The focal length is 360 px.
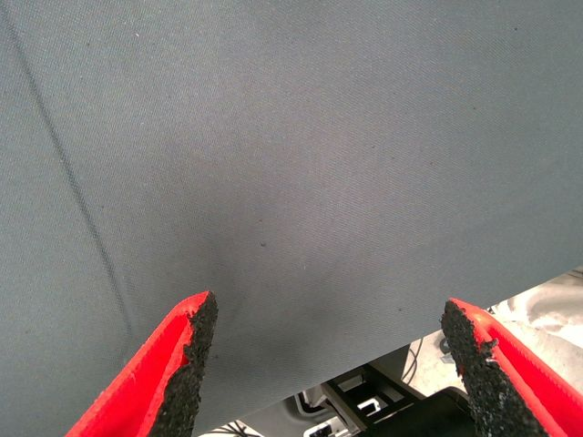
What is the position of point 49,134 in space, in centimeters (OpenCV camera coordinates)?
(-9.9, -3.5, 14.0)

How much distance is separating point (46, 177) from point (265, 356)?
130 millimetres

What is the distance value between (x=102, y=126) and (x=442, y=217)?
0.586 feet

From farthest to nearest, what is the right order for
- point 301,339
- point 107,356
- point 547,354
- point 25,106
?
1. point 547,354
2. point 301,339
3. point 107,356
4. point 25,106

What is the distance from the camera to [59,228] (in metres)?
0.147

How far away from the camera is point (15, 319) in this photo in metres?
0.148

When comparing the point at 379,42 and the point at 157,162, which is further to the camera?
the point at 379,42

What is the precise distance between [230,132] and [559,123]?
0.205 meters

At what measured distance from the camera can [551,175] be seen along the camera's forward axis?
8.85 inches

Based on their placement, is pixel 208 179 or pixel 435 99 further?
pixel 435 99

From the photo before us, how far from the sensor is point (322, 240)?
0.184m

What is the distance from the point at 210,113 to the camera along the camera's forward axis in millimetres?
158

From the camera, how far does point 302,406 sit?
85.0 centimetres

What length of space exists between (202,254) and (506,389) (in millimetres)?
131

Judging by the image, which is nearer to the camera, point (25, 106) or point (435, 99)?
point (25, 106)

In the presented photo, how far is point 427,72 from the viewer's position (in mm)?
187

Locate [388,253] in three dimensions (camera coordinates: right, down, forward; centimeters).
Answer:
(5.1, 1.7, 19.8)

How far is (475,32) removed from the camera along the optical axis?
192 millimetres

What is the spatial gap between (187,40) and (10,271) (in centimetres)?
12.1

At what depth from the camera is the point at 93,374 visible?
0.160 metres

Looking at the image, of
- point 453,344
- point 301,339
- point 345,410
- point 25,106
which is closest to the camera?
point 453,344

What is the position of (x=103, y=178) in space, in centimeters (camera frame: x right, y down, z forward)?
(-8.2, -1.8, 14.9)

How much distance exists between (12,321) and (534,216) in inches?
11.31
